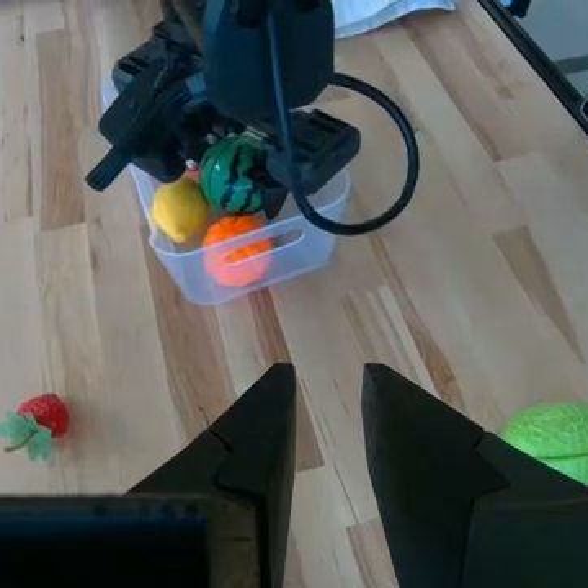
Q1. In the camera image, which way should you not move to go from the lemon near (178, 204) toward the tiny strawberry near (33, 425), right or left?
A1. right

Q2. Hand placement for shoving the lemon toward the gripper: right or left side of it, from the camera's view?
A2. left

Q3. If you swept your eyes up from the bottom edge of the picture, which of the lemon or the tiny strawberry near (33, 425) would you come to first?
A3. the tiny strawberry

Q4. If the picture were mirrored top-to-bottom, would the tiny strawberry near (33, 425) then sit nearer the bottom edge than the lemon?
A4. no

